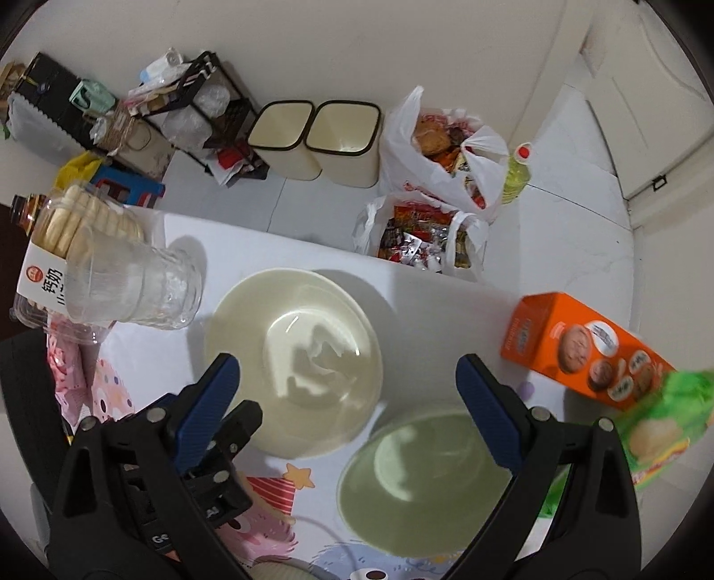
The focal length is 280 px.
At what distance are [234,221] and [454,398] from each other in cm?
108.7

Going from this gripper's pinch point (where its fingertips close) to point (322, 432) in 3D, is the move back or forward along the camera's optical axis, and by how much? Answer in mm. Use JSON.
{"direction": "forward", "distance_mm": 24}

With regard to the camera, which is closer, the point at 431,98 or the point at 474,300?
the point at 474,300

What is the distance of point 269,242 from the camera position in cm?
21.7

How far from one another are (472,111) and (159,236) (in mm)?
771

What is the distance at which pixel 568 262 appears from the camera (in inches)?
30.03

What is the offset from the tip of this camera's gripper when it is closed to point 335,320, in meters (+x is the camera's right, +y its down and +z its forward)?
(-0.008, -0.008, 0.066)

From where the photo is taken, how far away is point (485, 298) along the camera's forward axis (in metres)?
0.176

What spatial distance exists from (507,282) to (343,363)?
0.826m

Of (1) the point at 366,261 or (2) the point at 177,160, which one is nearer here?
(1) the point at 366,261

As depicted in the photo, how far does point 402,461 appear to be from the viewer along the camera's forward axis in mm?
170

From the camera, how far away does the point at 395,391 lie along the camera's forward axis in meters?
0.180

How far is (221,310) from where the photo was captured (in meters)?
0.157

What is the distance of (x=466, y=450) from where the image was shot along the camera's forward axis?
160mm

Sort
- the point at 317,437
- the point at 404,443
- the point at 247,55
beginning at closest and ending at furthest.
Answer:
the point at 317,437 → the point at 404,443 → the point at 247,55

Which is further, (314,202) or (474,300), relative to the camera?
(314,202)

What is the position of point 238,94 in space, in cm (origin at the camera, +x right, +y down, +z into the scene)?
(-34.9, -60.8, 69.5)

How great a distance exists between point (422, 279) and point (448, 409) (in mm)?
94

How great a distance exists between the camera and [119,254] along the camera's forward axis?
0.476ft

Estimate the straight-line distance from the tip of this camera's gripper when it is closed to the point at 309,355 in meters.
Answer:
0.076

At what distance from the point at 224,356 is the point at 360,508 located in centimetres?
13.3

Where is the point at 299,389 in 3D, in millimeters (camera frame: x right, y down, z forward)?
(-35, 83, 195)

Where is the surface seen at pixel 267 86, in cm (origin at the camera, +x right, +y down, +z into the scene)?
(-25.6, -63.4, 70.6)

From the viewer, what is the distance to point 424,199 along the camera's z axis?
634 millimetres

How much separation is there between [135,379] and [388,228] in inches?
27.14

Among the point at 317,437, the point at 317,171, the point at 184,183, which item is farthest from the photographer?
the point at 184,183

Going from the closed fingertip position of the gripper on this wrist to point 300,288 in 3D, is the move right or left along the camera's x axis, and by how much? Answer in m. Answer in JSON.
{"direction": "left", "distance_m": 0.029}
